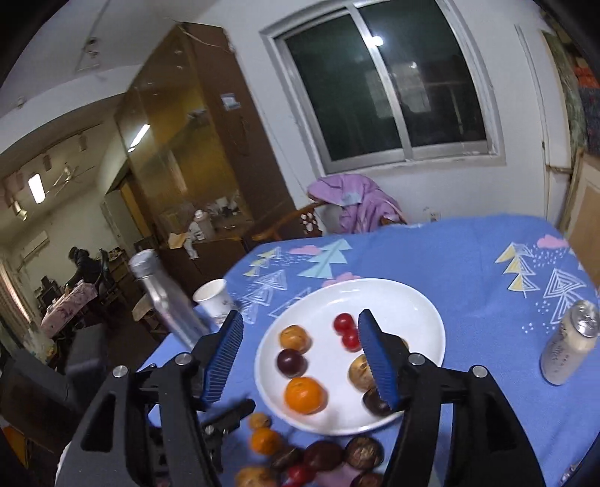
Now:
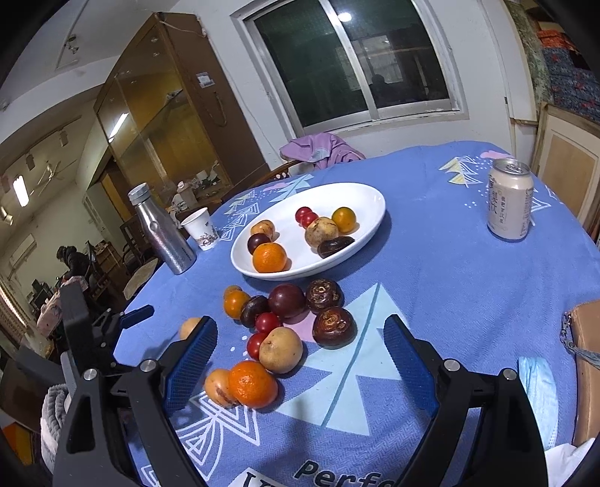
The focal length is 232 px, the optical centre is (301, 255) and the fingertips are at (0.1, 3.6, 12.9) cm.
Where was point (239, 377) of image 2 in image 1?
out of view
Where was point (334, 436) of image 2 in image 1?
out of view
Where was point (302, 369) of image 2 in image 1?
out of view
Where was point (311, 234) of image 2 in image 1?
[357, 379]
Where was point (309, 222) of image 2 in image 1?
[353, 349]
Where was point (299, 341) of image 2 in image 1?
out of view
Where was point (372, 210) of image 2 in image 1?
[429, 338]
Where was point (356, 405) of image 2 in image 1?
out of view
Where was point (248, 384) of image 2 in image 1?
out of view
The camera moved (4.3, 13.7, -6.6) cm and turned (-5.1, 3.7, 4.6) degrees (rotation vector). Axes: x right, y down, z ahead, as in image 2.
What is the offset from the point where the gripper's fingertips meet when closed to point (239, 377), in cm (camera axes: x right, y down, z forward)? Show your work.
Match in image 1: out of view, so can't triangulate
Depth ≈ 16.9 cm
Right of the camera ≈ -5.2 cm
Down from the camera ≈ 10.2 cm
From the fingertips = (right, down, depth) − fingertips = (-5.2, 10.2, 16.9) − (0.1, 3.6, 12.9) = (-5.3, 6.6, 4.0) cm
Between the fingers? no
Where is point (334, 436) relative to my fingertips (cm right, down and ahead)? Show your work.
Match in image 1: out of view, so can't triangulate
Depth ≈ 13.8 cm
Right of the camera ≈ 2.6 cm
Down from the camera ≈ 14.2 cm
From the fingertips = (right, down, depth) − fingertips = (2.6, 14.2, 13.8) − (0.1, 3.6, 12.9) = (2.5, 10.6, 0.9) cm
Between the fingers? no
